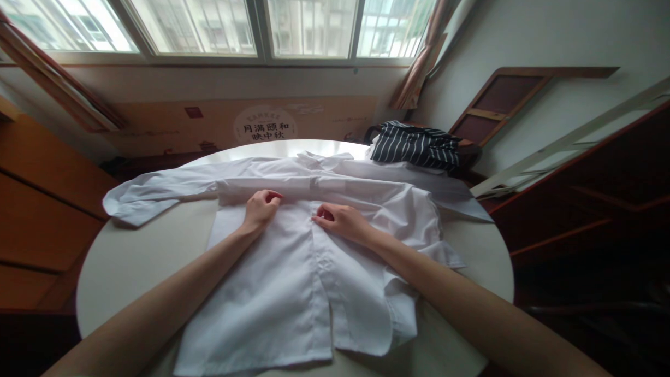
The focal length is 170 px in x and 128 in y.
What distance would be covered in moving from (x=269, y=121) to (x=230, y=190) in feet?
4.34

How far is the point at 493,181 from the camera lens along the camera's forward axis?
1167mm

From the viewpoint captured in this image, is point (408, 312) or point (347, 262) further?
point (347, 262)

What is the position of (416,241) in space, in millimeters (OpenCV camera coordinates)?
(136, 121, 315)

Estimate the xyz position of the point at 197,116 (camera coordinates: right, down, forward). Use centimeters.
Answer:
(-103.2, -71.6, 117.5)

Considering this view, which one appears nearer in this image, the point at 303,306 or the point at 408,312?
the point at 408,312

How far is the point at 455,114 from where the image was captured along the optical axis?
1597mm

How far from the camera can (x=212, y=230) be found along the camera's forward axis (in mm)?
298

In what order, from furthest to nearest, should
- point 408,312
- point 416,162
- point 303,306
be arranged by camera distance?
1. point 416,162
2. point 303,306
3. point 408,312

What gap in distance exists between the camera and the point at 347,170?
0.47 meters

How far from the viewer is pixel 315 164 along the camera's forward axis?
49.3 centimetres

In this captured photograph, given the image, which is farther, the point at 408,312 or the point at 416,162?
the point at 416,162

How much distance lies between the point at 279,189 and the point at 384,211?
0.23 m

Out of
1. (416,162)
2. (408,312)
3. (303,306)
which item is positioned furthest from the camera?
(416,162)

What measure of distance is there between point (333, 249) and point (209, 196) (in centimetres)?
31.9

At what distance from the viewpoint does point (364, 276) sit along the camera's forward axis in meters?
0.23

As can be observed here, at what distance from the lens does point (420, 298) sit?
247 millimetres

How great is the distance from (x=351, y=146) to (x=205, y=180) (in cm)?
156.2

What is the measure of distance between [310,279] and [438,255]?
0.20m

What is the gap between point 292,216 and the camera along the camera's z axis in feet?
1.14

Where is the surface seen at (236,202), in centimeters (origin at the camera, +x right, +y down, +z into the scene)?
(-22.0, 4.0, 35.8)

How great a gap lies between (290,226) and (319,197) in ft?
0.35

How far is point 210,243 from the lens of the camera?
277 mm
